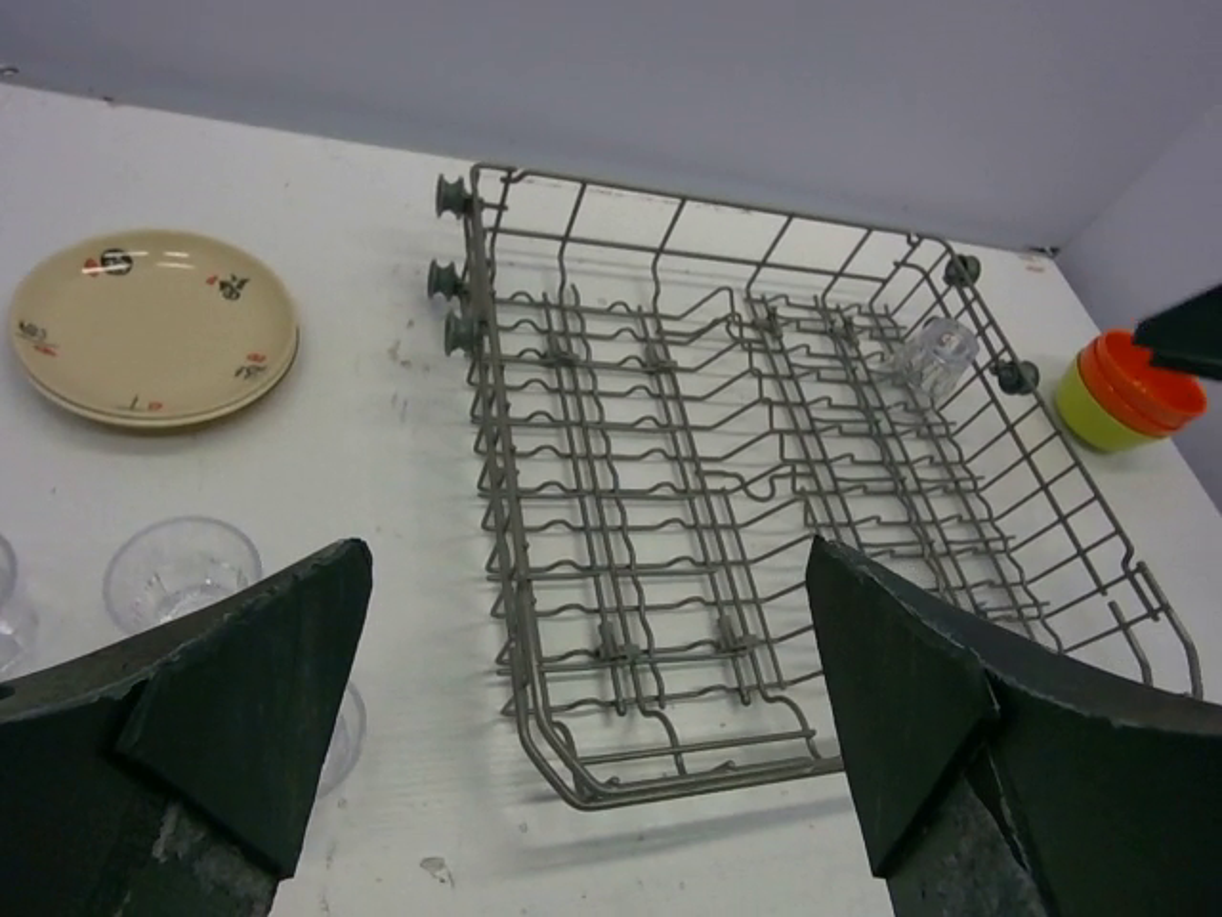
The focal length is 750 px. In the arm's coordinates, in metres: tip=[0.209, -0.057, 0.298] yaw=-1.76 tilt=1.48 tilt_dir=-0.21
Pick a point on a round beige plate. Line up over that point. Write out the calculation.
Round beige plate: pixel (155, 329)
Spot straight below the gripper: (425, 843)
Gap right in the image ≈ -0.209 m
Gap up in the image ≈ 0.274 m
Image right, in the arm's axes = (cos(yaw), sin(yaw)) = (cos(-1.76), sin(-1.76)) = (-0.188, -0.982)
Image up, in the arm's axes = (-sin(yaw), cos(yaw)) = (0.982, -0.188)
Move = gap right × image right + gap up × image up = -0.209 × (-0.188, -0.982) + 0.274 × (0.982, -0.188) = (0.308, 0.154) m
New position = tip + move = (0.209, -0.057) + (0.308, 0.154) = (0.517, 0.097) m
Length of the move = √(0.308² + 0.154²) = 0.344 m
Lined up before moving (within 0.02 m)? 0.344 ≥ 0.02, so no
